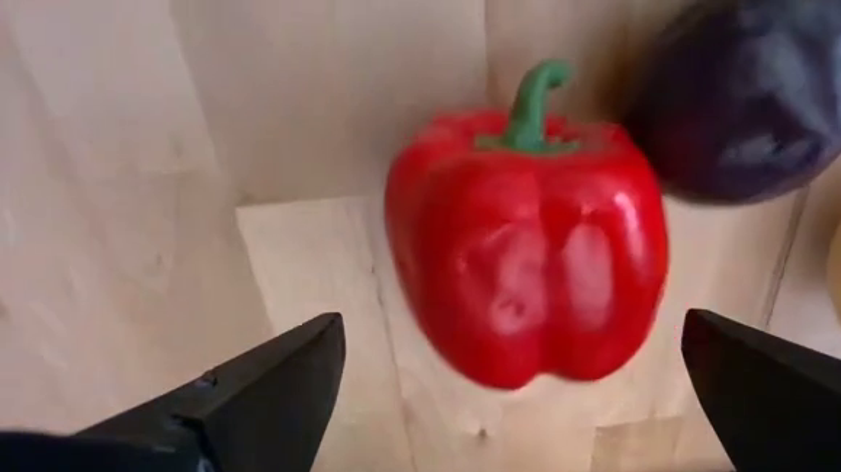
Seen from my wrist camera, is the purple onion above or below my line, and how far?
5.6 cm up
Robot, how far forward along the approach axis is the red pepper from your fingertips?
0.8 cm
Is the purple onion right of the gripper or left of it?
Right
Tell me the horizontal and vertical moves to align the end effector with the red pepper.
0.3 cm to the right, 2.1 cm up
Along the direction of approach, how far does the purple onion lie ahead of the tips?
3.4 cm
